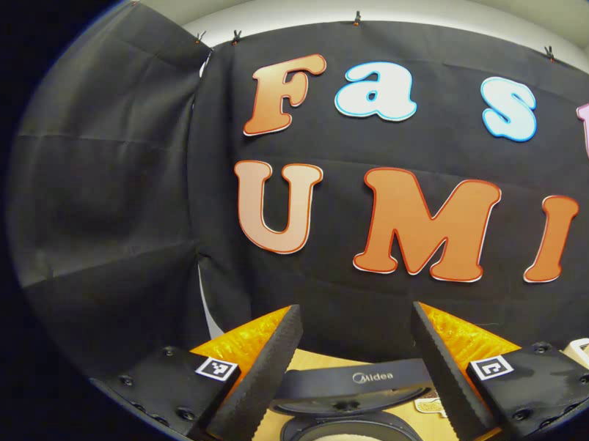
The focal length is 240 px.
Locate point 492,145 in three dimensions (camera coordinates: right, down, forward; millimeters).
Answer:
(505, -226, 420)

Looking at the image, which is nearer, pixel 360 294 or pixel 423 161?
pixel 423 161

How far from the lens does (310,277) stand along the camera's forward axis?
0.712 meters

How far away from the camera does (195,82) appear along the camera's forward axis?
796 mm

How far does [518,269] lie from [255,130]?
3.124 feet

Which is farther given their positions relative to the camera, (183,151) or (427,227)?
(183,151)

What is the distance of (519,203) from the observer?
1.318 ft

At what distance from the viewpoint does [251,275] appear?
2.912ft

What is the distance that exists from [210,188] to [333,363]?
0.827 metres

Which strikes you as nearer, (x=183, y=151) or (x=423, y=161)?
(x=423, y=161)

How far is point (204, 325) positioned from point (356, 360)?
27.46 inches

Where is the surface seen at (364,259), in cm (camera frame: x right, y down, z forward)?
(18.6, 12.4, 61.0)

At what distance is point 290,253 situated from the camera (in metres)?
0.732

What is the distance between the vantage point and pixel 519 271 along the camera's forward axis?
0.413 meters

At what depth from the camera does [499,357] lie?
0.050m

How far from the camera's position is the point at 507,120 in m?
0.386

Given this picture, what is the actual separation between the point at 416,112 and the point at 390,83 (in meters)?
0.131
